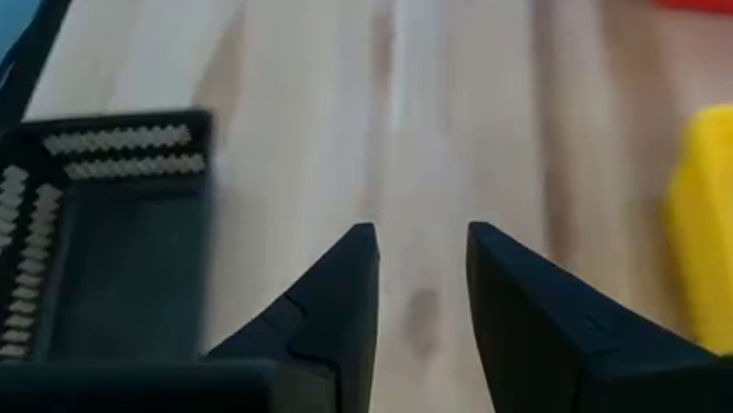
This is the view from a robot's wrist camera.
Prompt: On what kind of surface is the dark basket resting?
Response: A light wooden surface

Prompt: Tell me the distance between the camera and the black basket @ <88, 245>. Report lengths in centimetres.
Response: Approx. 29.8 cm.

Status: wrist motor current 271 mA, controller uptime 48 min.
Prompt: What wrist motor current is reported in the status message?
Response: 271 mA

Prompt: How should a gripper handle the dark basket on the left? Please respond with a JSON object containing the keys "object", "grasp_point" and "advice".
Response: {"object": "dark basket", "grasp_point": "upper rim of one side wall", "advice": "Close the fingers gently over the rim and lift slowly while keeping the basket level."}

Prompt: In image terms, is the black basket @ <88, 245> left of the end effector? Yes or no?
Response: Yes.

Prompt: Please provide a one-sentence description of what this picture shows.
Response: The picture shows two dark gripper fingers above a light wooden surface, with a dark perforated basket on the left, a yellow object at the right edge and part of a red object in the upper right corner.

